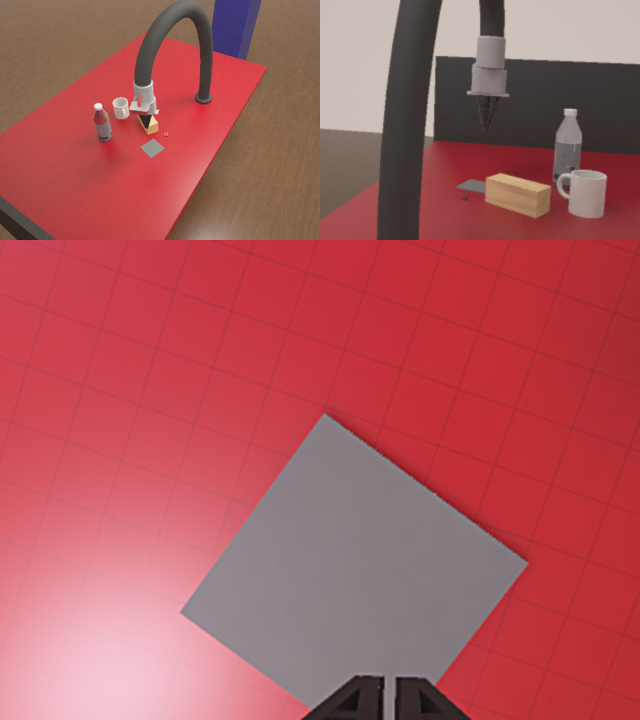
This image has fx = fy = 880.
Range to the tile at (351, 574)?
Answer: 27.1 cm
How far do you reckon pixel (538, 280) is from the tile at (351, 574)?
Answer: 10.6 cm
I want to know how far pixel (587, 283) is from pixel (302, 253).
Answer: 8.6 cm
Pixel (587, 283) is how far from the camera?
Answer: 25.8 cm
